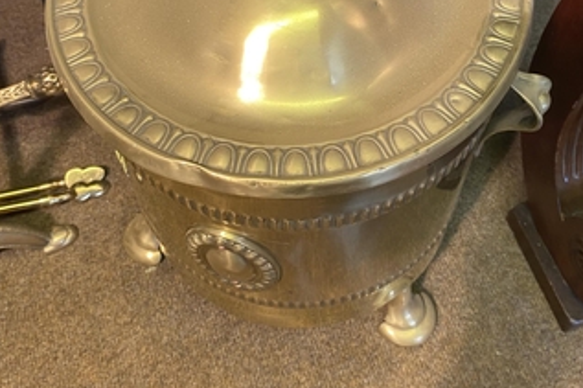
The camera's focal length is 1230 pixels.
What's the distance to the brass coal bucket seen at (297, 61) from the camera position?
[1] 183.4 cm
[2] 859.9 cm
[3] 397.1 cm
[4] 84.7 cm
[4] 84.7 cm
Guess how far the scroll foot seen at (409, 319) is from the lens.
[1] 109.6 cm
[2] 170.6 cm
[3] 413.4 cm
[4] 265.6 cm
[1] 109.6 cm
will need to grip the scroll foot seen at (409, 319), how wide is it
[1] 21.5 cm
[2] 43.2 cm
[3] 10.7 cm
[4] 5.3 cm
[4] 5.3 cm
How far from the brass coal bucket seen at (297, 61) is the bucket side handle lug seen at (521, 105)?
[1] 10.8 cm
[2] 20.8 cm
[2] 20.8 cm
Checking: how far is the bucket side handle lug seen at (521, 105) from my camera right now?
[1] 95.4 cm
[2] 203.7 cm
[1] 95.4 cm
